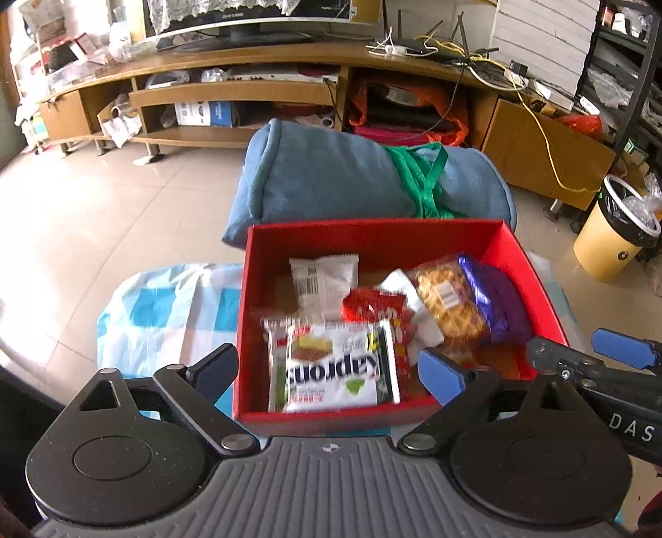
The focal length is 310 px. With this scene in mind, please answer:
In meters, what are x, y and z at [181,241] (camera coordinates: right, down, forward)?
(-0.388, -0.098, 0.734)

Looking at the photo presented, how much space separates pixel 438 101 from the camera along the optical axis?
719 millimetres

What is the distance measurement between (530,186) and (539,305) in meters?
0.692

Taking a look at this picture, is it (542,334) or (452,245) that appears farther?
(452,245)

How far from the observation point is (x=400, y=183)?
362 millimetres

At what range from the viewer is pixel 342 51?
2.178 feet

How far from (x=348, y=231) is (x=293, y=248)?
0.058 meters

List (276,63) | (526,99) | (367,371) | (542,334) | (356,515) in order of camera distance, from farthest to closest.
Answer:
(276,63) → (526,99) → (542,334) → (367,371) → (356,515)

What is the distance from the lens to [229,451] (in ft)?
0.188

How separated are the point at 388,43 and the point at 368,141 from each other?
0.552 metres

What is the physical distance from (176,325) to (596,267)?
3.621ft

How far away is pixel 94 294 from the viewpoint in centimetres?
61.9

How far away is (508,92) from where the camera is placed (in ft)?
1.969

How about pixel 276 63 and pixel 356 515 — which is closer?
pixel 356 515

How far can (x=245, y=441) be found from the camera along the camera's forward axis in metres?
0.061

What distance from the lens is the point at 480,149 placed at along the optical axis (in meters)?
0.737

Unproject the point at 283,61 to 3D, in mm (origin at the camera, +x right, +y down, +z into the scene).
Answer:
(-131, -598, 690)

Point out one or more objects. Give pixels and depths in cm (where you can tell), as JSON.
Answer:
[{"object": "white wafer packet", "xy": [337, 368], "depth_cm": 19.6}, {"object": "rolled blue blanket", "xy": [331, 182], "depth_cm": 31.7}, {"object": "clear waffle bag", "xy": [448, 304]}, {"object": "blue-and-white checked cloth", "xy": [165, 311], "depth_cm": 30.6}, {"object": "red box", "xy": [526, 265], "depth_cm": 27.4}]
